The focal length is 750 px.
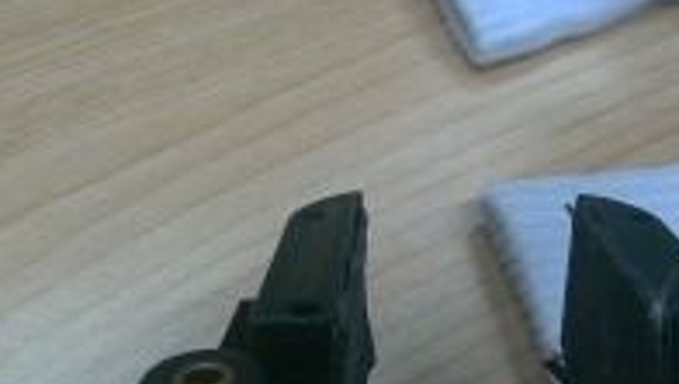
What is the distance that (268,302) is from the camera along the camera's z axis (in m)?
0.075

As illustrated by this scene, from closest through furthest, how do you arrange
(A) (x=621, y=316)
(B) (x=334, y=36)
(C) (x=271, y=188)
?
(A) (x=621, y=316)
(C) (x=271, y=188)
(B) (x=334, y=36)

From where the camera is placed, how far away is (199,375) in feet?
0.235

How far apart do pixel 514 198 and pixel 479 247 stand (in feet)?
0.036

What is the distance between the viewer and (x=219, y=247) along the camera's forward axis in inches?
5.43

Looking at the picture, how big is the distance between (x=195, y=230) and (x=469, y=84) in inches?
2.55

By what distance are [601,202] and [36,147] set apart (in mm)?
108

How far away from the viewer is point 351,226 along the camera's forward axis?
90mm

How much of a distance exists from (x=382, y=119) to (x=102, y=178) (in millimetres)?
56

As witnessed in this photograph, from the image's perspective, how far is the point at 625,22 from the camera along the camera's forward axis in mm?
171

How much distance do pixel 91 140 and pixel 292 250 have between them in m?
0.079

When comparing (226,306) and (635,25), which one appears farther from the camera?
(635,25)

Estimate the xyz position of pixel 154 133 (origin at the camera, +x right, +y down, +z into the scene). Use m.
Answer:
(-0.036, -0.011, 0.152)

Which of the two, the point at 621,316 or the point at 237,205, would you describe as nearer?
the point at 621,316

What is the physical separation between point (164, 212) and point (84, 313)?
0.023 metres

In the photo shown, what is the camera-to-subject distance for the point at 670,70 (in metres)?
0.163

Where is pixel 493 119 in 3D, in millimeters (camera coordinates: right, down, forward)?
(32, -15, 155)

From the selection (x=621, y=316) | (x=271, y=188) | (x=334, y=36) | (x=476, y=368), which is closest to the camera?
(x=621, y=316)

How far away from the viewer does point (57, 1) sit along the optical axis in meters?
0.172

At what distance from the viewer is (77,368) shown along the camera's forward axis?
125 millimetres

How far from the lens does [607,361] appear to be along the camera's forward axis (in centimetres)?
8.2

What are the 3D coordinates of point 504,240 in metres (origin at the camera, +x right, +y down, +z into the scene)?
(0.030, 0.009, 0.133)

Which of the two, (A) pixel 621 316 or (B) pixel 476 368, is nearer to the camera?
(A) pixel 621 316
